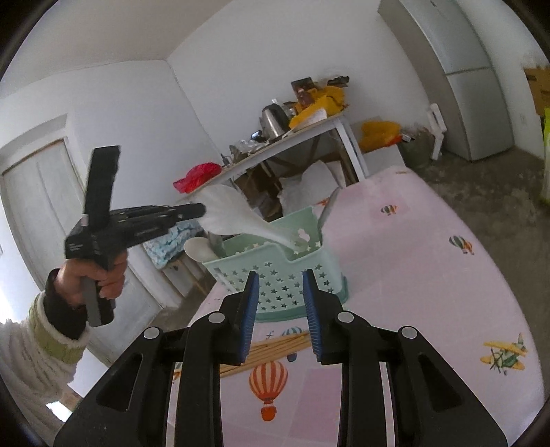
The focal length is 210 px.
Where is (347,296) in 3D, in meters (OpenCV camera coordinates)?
(0.093, 0.099, 0.277)

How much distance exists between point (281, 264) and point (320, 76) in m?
2.05

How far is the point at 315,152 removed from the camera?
174.0cm

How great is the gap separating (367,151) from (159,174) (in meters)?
1.82

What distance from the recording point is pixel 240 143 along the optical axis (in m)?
1.07

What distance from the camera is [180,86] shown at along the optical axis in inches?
76.83

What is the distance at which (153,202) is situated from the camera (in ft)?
5.12

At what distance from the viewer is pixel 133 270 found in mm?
1375

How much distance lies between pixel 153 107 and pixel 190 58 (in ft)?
2.57

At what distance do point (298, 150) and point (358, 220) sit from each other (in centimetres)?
156.4

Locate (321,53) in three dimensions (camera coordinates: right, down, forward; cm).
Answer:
(37.5, -163.8, 148.0)

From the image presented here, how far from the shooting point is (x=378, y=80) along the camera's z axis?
1498mm

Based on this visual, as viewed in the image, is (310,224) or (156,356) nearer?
(156,356)

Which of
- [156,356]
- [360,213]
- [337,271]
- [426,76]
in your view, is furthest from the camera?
[426,76]

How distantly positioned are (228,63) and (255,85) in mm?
440

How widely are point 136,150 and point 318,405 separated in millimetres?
2066

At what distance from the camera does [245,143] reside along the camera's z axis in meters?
1.09

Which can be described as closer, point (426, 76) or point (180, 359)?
point (180, 359)

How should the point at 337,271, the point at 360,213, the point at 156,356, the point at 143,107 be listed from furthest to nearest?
the point at 143,107 > the point at 360,213 > the point at 337,271 > the point at 156,356

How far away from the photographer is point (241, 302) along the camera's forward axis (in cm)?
8.9

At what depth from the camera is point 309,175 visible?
149.2 cm

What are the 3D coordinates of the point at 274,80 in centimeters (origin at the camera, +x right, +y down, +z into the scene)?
(-6.7, -144.3, 172.7)

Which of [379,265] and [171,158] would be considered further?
[171,158]
